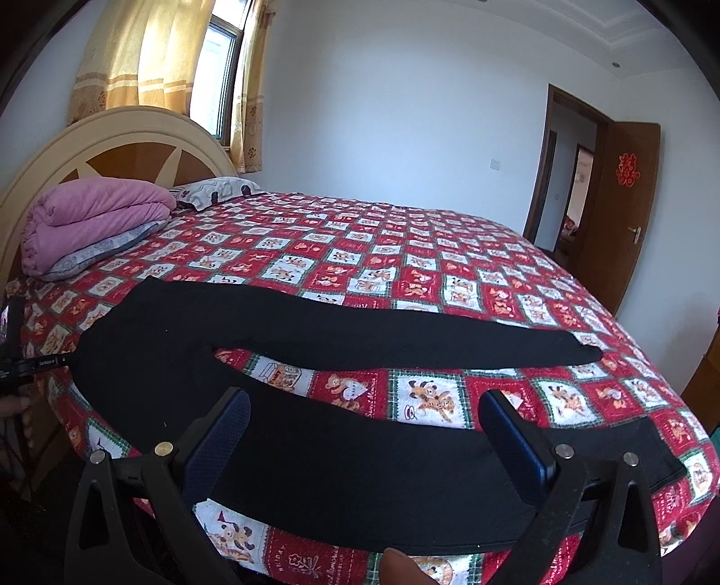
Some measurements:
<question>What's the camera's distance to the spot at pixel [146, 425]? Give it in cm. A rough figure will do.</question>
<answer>20</answer>
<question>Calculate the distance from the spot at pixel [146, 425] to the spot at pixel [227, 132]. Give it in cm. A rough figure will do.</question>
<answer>199</answer>
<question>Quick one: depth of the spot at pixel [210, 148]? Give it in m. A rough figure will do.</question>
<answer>1.26</answer>
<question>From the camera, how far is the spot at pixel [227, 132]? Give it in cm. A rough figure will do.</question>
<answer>147</answer>
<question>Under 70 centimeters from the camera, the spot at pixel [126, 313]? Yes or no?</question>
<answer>yes</answer>
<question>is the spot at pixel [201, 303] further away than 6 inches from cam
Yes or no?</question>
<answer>yes</answer>
